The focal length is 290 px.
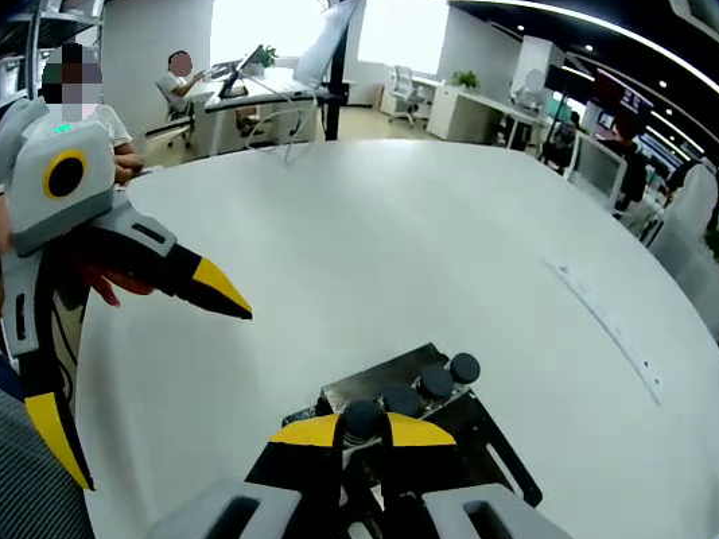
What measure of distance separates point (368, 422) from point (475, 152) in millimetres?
768

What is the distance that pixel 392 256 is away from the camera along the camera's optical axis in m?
0.31

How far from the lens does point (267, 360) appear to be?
19.9 cm

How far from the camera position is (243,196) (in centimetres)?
37.0

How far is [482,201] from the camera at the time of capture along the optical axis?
456 millimetres

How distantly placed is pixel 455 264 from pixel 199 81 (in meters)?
3.37

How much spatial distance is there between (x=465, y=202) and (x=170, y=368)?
17.82 inches

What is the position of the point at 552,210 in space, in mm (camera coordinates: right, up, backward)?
(415, 129, -503)

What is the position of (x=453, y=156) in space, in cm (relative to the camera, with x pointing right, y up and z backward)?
(22.4, 27.0, -62.1)

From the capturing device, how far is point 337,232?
0.33 metres

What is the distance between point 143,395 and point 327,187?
1.157 ft

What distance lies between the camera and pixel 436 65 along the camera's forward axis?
3.71m

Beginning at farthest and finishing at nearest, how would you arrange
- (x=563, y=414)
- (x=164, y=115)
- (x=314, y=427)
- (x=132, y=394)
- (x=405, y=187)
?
(x=164, y=115) → (x=405, y=187) → (x=563, y=414) → (x=132, y=394) → (x=314, y=427)

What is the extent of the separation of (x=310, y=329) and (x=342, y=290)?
0.173ft

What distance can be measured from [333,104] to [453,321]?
0.68 m

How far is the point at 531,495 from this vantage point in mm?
125

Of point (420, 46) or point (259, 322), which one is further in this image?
point (420, 46)

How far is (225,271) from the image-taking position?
0.26 m

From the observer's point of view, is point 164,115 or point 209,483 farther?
point 164,115

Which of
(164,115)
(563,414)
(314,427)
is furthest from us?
(164,115)

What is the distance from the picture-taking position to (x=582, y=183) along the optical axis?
1541 millimetres

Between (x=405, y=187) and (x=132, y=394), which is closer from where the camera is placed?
(x=132, y=394)

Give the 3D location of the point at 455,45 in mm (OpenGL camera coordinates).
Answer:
(1584, 3682, -3398)
